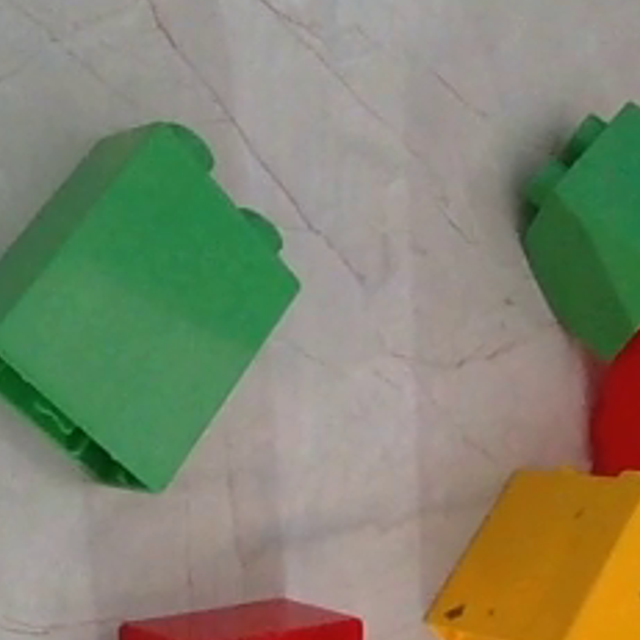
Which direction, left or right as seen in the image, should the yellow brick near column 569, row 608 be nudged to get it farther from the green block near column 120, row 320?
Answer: right
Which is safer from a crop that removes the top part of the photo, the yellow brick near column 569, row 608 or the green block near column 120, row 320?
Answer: the yellow brick
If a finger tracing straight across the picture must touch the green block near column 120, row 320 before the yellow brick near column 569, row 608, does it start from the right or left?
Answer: left
